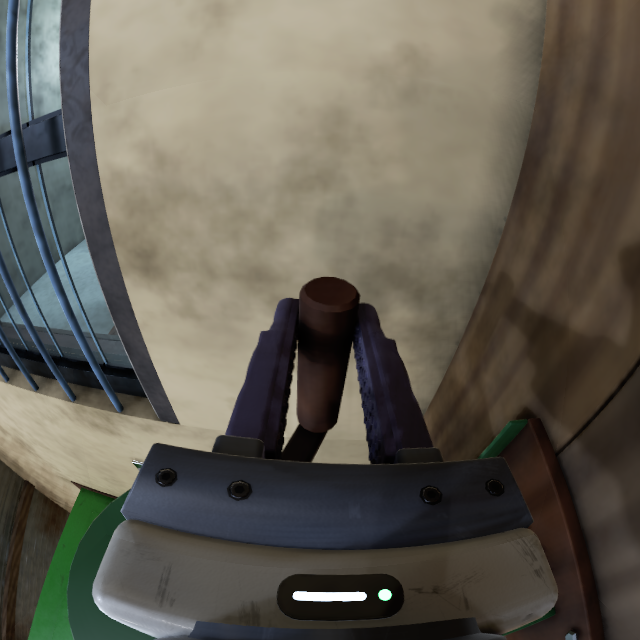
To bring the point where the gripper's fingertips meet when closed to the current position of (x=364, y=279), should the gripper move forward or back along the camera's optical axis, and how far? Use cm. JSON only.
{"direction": "forward", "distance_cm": 19.9}

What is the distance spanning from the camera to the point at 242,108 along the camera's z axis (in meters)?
0.247

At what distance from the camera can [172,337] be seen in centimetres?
43.1

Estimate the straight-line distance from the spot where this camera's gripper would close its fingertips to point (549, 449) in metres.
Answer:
0.202

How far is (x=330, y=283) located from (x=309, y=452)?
0.336 feet

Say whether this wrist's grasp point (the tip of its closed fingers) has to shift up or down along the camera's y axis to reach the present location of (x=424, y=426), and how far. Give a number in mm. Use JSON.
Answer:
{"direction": "down", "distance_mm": 33}

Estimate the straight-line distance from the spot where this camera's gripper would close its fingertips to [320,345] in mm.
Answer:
31

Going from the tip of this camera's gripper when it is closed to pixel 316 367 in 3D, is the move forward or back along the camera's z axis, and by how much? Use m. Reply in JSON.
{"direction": "back", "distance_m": 0.018}

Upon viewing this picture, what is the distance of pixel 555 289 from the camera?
20.5 cm

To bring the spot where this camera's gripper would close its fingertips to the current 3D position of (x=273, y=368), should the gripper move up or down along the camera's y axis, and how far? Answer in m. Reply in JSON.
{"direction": "down", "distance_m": 0.019}

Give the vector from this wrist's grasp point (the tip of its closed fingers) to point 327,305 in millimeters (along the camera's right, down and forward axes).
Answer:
(0, -3, -39)

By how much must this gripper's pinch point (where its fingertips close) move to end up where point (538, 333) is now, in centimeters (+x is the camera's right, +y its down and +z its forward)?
(18.3, 1.4, 5.8)

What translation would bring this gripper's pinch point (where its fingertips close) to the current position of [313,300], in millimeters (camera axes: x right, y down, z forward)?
(-6, -5, -37)

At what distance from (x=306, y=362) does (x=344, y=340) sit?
23 mm

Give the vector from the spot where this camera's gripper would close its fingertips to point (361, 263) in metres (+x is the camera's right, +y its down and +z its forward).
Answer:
(0.044, -0.061, 0.185)

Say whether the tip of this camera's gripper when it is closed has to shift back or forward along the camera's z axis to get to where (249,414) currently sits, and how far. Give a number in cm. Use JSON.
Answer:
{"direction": "back", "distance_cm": 8.4}

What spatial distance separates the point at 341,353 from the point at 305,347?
0.017 metres

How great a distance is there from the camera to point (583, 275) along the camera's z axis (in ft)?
0.565

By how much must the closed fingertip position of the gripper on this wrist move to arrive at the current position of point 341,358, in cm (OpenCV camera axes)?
(0.7, 2.1, -1.9)

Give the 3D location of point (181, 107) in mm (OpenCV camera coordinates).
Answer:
(-136, -209, 242)
